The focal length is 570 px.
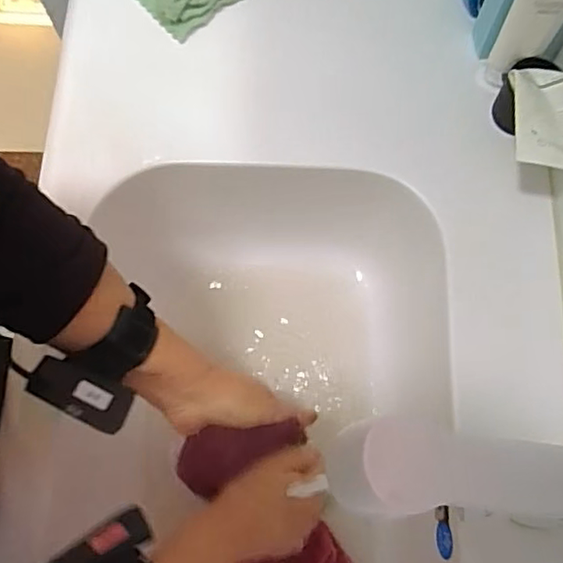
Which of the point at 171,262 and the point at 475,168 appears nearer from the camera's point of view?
the point at 475,168

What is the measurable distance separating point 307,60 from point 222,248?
226 mm

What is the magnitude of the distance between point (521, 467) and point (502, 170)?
1.239ft

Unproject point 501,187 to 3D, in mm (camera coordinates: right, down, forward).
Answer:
(211, -90, 544)

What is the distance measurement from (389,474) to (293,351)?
40.0 cm

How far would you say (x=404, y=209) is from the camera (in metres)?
0.55

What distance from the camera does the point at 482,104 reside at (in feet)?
1.87

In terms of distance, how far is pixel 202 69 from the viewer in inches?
23.71

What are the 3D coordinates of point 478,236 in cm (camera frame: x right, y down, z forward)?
(18.6, -4.2, 53.6)

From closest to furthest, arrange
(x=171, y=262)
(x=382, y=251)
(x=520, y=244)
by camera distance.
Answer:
(x=520, y=244) → (x=382, y=251) → (x=171, y=262)

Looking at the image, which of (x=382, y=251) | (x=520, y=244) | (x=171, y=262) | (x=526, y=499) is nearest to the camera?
(x=526, y=499)

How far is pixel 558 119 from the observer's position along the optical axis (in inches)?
19.26

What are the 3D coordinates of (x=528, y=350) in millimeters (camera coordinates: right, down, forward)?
(216, 60, 488)

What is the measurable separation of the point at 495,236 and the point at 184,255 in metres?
0.33

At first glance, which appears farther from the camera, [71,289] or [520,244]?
[520,244]

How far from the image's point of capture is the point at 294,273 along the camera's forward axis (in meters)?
0.63

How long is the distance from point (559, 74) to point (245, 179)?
309mm

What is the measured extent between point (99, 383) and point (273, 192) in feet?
0.93

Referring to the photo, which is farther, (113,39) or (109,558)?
(113,39)

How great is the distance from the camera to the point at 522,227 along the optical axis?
527 millimetres

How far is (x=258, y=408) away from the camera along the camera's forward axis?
0.47 meters

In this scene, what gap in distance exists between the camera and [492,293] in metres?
0.52

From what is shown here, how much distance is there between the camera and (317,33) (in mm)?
648
